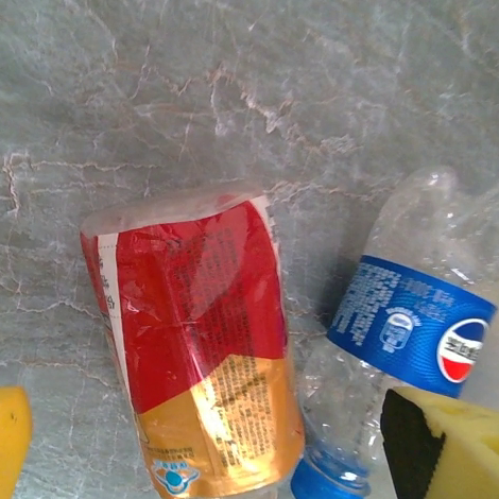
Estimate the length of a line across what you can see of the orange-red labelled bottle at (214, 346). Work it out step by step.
True span ~ 5.0 cm
Opposite edges: (121, 367), (286, 331)
Span in pixels = sqrt((286 - 121)**2 + (367 - 331)**2) = 169 px
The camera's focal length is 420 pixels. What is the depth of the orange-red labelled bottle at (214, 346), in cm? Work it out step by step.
Distance = focal length * true span / span in pixels = 420 * 5.0 / 169 = 12.4 cm
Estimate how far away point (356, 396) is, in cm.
17.0
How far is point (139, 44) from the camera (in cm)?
15.8
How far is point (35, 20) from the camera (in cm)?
14.3
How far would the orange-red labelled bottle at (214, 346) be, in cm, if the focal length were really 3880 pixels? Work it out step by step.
Distance = focal length * true span / span in pixels = 3880 * 5.0 / 169 = 114.8 cm
